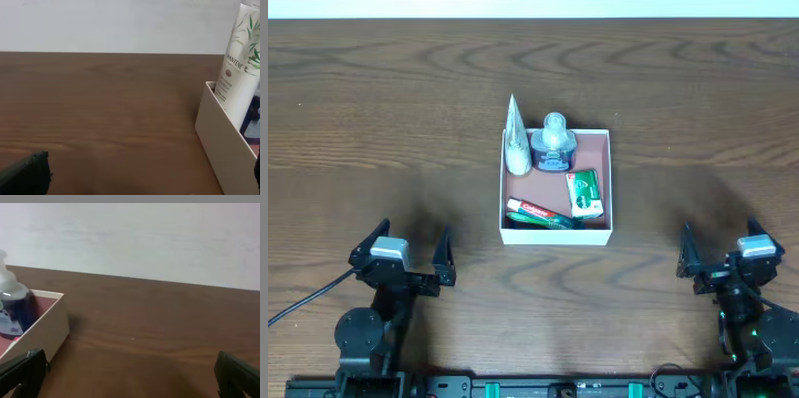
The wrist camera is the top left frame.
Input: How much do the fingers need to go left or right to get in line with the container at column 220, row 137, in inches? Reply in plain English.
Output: I need to move sideways to line up with the container at column 220, row 137, and the move is 3.6in right.
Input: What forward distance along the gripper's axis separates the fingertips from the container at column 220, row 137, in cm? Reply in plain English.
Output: For the fingertips to be even with the container at column 220, row 137, the arm must advance 14.2cm.
